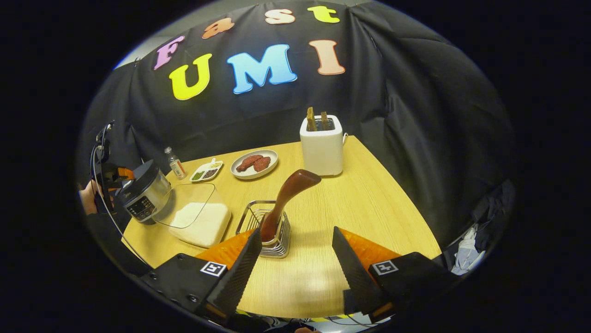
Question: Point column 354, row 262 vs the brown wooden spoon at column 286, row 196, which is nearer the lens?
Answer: point column 354, row 262

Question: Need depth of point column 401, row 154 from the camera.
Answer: 65.2 centimetres

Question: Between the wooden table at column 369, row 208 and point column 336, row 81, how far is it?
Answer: 78.7 centimetres

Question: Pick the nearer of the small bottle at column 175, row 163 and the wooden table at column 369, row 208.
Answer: the wooden table

